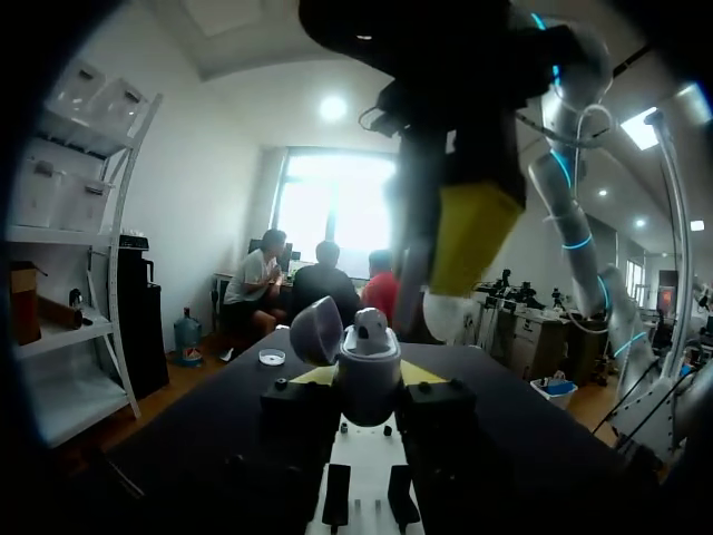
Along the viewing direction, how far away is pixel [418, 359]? By my estimate, pixel [418, 359] is 595 mm from the camera.
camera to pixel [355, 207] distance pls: From the lens, pixel [355, 207] is about 2896 mm away.
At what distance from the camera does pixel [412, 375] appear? The scene depth at pixel [412, 375] is 95 mm.
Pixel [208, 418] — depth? The camera sees pixel [208, 418] at a depth of 222 mm.
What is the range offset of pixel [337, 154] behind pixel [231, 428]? Measured from the camera, pixel [337, 154] sits behind pixel [231, 428] by 2642 mm.
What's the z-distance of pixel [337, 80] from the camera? Pixel [337, 80] lies at roughly 1583 mm from the camera.
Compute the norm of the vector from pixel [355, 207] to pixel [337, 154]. The distance of pixel [355, 207] from pixel [337, 154] is about 818 mm.
